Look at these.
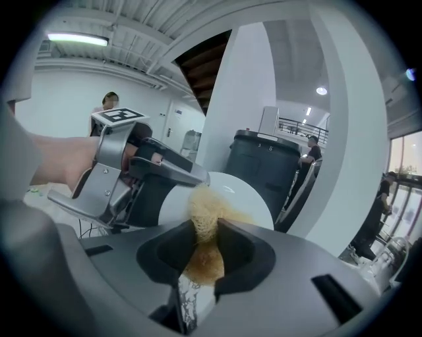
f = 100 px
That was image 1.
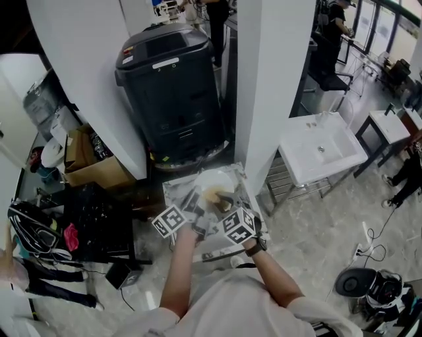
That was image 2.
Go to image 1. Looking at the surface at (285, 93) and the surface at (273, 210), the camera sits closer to the surface at (273, 210).
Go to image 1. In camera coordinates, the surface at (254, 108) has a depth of 1215 mm.
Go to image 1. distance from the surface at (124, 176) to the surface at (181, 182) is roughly 72 mm
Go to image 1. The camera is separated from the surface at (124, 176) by 97 mm.
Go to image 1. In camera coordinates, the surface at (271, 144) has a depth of 572 mm.
